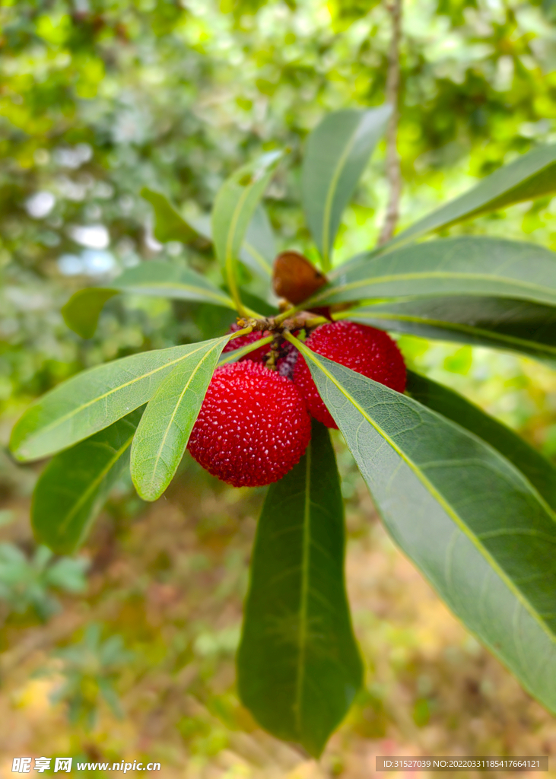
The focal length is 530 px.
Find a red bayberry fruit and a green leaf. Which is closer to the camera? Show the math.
Red bayberry fruit: at (250, 425), depth ≈ 9.7 cm
Green leaf: at (300, 606), depth ≈ 13.0 cm
Depths: 9.7 < 13.0
Closer: red bayberry fruit
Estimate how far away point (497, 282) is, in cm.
10.0
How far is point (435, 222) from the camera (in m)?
0.130
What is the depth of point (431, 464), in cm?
8.6
